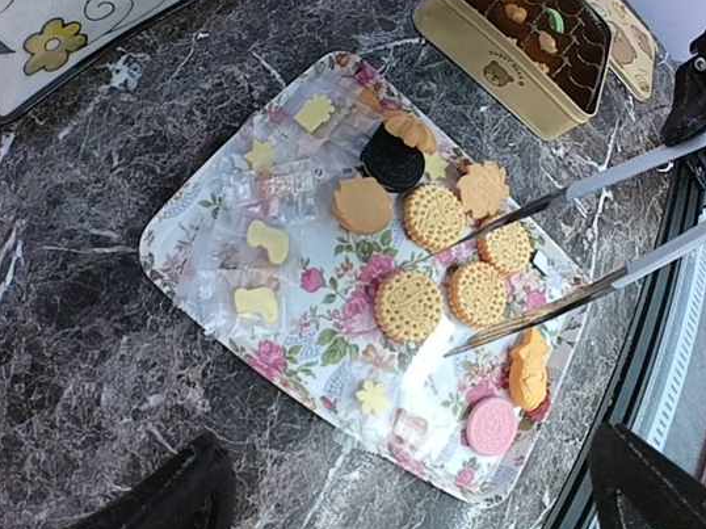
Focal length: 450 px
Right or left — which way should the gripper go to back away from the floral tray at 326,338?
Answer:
Right
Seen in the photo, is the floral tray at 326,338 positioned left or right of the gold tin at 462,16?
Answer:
Left
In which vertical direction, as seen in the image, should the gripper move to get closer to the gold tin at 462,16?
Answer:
Up
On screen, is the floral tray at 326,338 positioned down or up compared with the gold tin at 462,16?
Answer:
Down
